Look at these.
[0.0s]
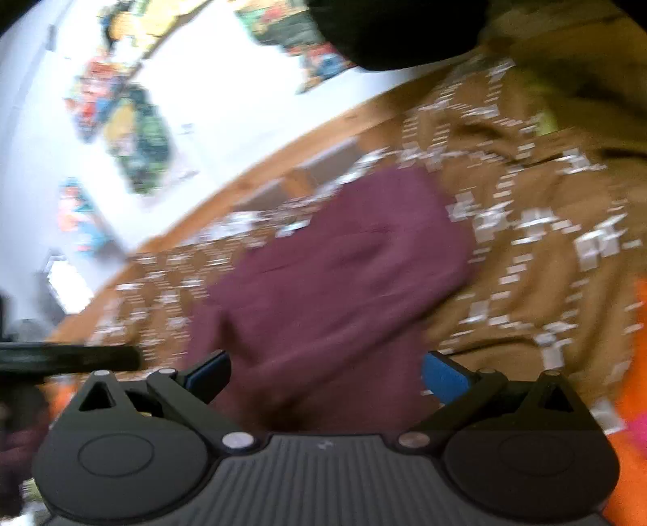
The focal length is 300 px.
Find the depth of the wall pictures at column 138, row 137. Around 67.8 cm.
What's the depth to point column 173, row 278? Around 56.9 cm.
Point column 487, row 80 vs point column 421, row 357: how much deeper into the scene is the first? Around 6.8 cm.
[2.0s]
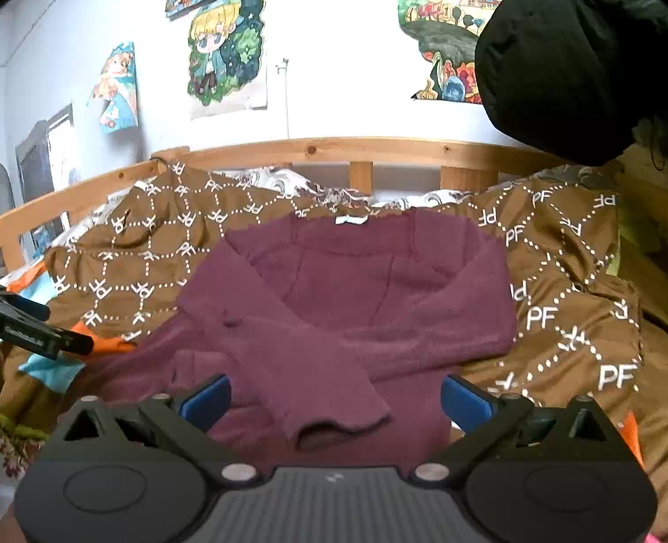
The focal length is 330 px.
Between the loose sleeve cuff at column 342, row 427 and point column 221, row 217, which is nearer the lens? The loose sleeve cuff at column 342, row 427.
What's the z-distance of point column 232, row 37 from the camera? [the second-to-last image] Around 51.0 cm.
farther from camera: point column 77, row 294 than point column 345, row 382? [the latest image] Yes.
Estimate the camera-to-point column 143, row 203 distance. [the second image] Around 52.2 cm.
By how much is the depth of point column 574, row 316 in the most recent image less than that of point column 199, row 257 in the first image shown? 35.4 cm.
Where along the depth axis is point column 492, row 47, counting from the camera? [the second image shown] Around 32.4 cm.
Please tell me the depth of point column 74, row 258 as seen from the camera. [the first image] Around 100.5 cm.
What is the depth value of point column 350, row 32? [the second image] Around 60.4 cm.
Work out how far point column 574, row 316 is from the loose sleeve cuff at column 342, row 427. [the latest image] Around 23.5 cm.
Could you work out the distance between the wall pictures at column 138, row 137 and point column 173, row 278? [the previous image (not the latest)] Around 48.7 cm.
